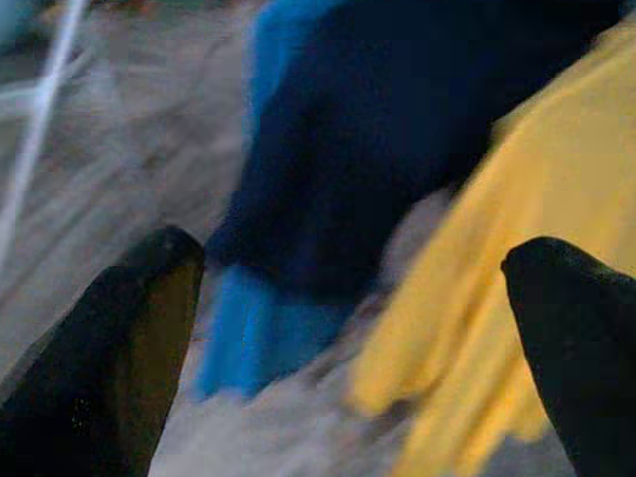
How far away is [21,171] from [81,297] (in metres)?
0.85

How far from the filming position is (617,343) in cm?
6.9

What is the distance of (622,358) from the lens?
6.8 centimetres

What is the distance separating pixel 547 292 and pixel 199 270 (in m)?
0.07

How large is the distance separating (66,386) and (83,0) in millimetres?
889

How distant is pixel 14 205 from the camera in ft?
2.61

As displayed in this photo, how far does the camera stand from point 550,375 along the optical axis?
87 millimetres

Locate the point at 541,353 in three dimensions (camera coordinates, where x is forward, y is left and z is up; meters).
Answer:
(0.091, -0.042, -0.022)

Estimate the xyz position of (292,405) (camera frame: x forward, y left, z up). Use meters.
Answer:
(0.807, 0.043, -0.284)

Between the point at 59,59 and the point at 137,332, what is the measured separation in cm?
84.5

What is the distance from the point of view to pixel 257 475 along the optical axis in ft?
2.38

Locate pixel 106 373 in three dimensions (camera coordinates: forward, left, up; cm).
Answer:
(6.1, 2.7, -1.7)

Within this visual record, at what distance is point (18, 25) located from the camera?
0.79m

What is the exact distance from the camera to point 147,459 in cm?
7.6

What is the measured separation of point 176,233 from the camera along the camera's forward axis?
0.10 metres

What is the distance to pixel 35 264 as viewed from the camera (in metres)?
0.92
